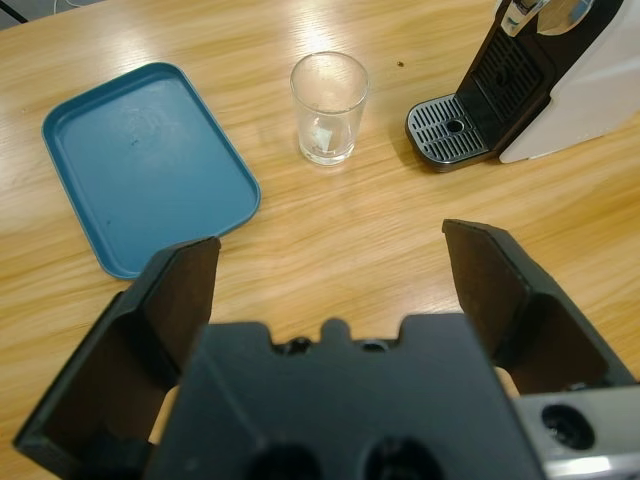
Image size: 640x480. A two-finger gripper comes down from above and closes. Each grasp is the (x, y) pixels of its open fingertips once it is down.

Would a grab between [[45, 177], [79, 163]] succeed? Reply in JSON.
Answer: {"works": true}

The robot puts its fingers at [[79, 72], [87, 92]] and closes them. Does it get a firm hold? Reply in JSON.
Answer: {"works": false, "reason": "misses"}

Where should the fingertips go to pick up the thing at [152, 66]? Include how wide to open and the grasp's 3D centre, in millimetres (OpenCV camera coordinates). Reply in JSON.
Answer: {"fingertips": [[194, 122], [223, 110]], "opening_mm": 36, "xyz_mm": [-137, -166, 346]}

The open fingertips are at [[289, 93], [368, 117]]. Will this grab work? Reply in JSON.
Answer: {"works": true}

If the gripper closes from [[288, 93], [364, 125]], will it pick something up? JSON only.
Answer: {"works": true}

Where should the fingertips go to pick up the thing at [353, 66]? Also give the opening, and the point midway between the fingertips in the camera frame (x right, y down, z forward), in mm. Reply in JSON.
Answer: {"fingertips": [[283, 101], [372, 109]], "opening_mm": 90, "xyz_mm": [2, -154, 298]}

